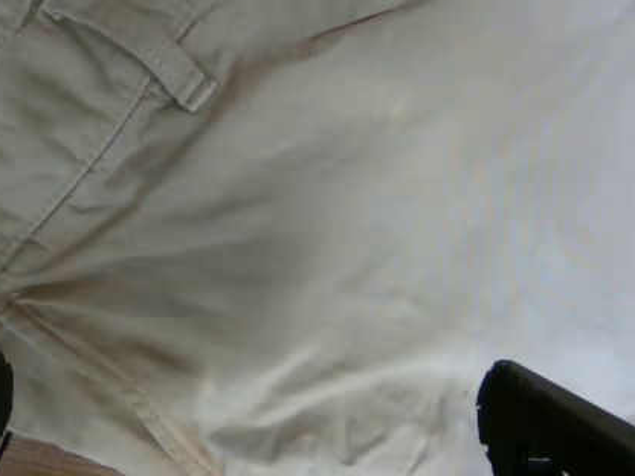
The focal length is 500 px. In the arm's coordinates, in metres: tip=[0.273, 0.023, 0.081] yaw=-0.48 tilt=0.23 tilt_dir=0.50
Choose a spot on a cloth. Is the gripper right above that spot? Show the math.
Cloth: at (266, 170)
Going straight down, the gripper lands at: (214, 229)
Gap right in the picture ≈ 0.019 m
Gap up in the picture ≈ 0.022 m
Picture right, in the arm's axes = (cos(yaw), sin(yaw)) = (cos(-0.48), sin(-0.48)) = (0.887, -0.462)
Picture up, in the arm's axes = (-sin(yaw), cos(yaw)) = (0.462, 0.887)
Move = gap right × picture right + gap up × picture up = 0.019 × (0.887, -0.462) + 0.022 × (0.462, 0.887) = (0.027, 0.011) m
Target = tip + move = (0.273, 0.023) + (0.027, 0.011) = (0.300, 0.034) m
Length of the move = √(0.027² + 0.011²) = 0.029 m
Lined up (within 0.02 m)? 0.029 ≥ 0.02, so no
